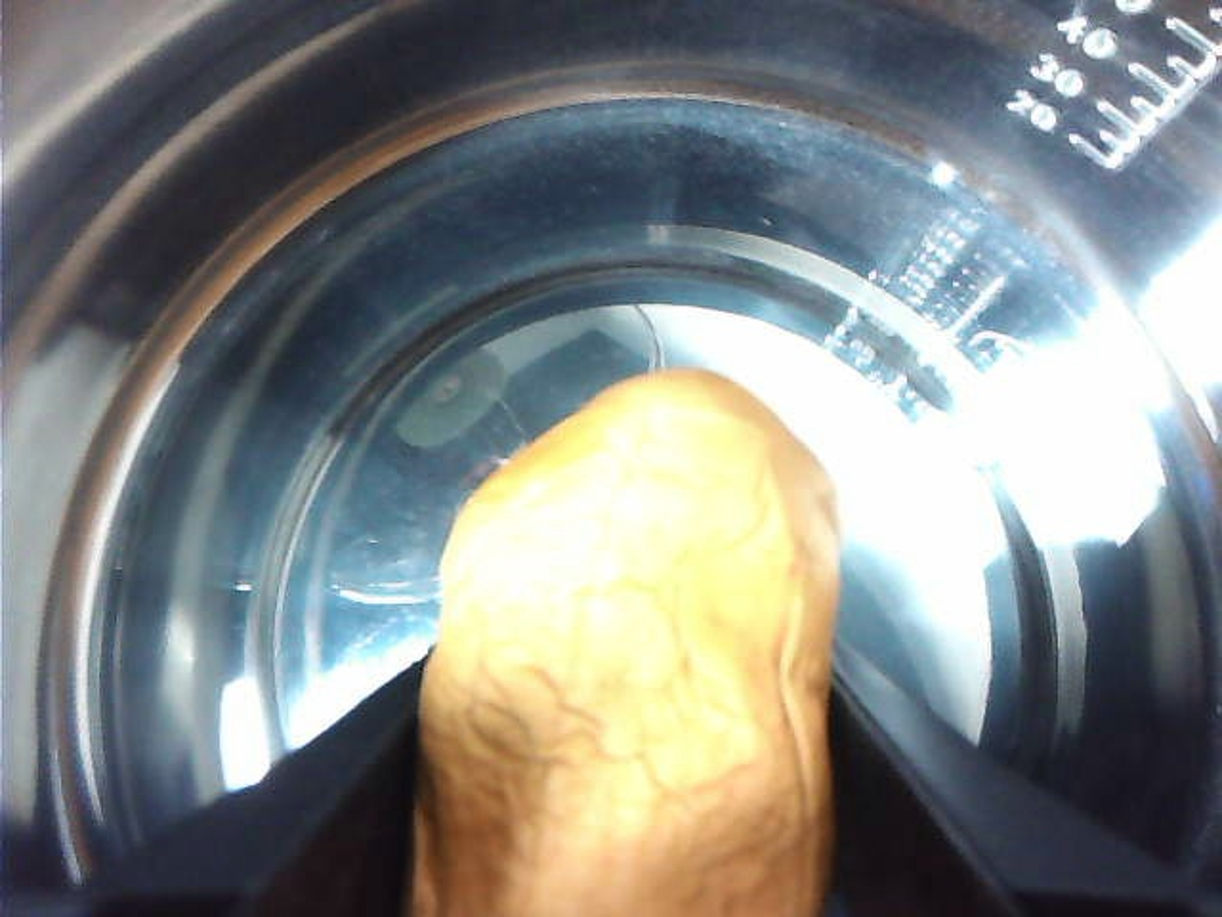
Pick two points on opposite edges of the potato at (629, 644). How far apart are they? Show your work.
Real size ≈ 4.3 cm
Edges: (436, 640), (831, 649)
Size in the image = √((831 − 436)² + (649 − 640)²) = 395 px
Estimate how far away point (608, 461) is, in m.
0.093
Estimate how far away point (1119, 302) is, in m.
0.126
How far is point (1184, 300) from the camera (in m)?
0.118
